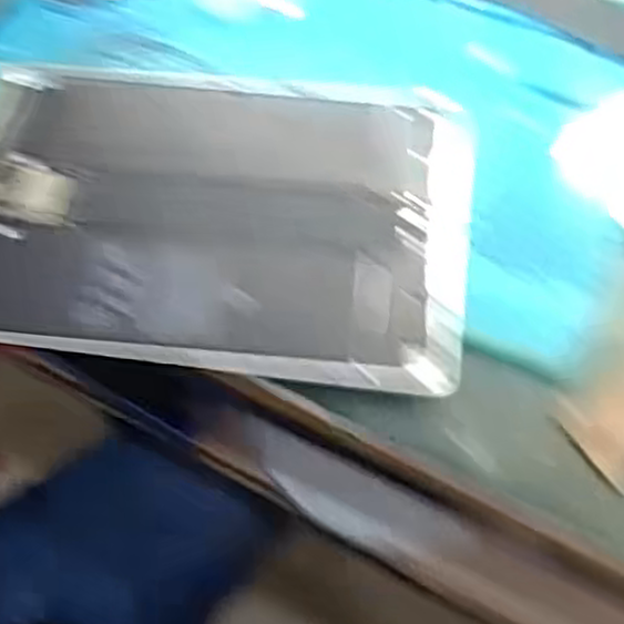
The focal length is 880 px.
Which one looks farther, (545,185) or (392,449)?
(545,185)

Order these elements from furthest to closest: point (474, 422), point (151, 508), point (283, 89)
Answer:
point (151, 508) → point (283, 89) → point (474, 422)

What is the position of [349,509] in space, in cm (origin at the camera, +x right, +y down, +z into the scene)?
(2.1, 11.2, 49.7)

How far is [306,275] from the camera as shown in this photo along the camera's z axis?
1.350 ft

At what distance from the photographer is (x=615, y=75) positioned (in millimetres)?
472

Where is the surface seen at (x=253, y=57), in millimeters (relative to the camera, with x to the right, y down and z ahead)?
(-32, -140, 483)

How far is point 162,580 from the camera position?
0.584 metres

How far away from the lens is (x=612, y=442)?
0.369 metres

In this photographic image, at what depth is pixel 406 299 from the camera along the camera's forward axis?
1.307 feet

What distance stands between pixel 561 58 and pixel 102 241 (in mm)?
267

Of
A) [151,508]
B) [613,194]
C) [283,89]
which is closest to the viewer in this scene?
[613,194]

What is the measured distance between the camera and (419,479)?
1.259ft

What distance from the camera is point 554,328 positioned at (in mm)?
399

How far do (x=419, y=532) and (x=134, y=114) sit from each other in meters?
0.274

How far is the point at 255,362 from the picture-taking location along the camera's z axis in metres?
0.386

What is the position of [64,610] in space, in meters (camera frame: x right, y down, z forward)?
(-0.163, 0.197, 0.572)

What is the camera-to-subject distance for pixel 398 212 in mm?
427

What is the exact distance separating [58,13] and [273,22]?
0.129 metres

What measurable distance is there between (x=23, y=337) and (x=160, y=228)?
83 mm

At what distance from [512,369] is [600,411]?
40 mm

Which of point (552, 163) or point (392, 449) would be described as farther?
point (552, 163)

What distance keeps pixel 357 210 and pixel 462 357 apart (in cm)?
9.3
